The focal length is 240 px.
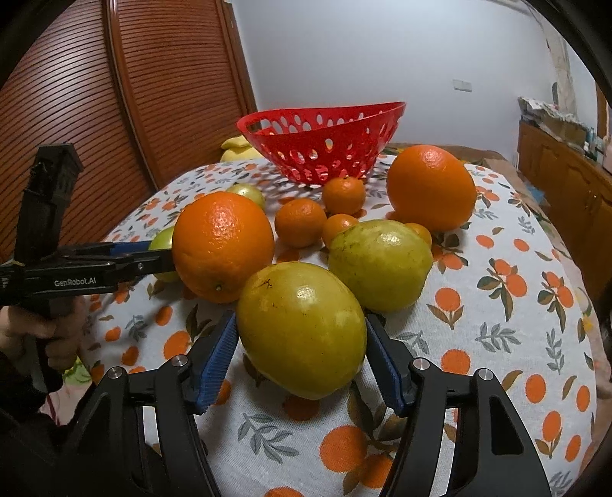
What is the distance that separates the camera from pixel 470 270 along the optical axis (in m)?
0.16

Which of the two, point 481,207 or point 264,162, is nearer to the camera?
point 481,207

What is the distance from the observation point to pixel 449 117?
4.772 feet

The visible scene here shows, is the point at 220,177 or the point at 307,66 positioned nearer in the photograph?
the point at 220,177

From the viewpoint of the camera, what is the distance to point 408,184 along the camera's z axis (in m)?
0.17

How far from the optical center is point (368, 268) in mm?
120

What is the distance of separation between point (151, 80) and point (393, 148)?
49.81 inches

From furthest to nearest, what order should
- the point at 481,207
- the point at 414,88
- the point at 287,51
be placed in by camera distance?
1. the point at 287,51
2. the point at 414,88
3. the point at 481,207

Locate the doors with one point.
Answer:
[115,96]

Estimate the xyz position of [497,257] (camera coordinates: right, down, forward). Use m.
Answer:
(0.177, 0.004, 0.157)

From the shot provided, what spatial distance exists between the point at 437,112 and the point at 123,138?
2.15m

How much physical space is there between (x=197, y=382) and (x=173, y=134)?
3.362 ft

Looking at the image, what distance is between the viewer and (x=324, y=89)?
1721mm

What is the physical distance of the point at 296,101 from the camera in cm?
188.6

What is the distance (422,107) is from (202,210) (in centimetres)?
212.5

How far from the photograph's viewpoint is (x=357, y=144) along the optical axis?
23.2 cm

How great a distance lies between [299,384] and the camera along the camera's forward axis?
0.09 metres

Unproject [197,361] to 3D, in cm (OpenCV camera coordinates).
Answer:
(-3.8, 4.0, 7.4)
